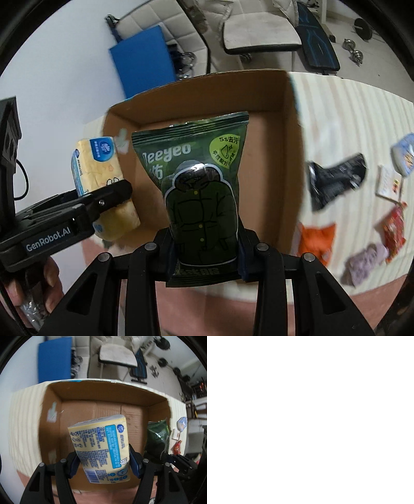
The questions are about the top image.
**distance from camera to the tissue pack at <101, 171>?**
0.166 m

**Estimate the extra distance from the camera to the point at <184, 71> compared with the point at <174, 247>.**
0.576 m

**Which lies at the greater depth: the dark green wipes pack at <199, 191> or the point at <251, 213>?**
the point at <251, 213>

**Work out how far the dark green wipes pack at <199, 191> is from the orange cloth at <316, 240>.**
0.233 m

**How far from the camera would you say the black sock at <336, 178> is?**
0.192 m

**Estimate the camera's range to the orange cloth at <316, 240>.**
0.194 m

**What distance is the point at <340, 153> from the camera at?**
0.196 m

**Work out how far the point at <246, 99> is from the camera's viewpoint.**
0.220 m

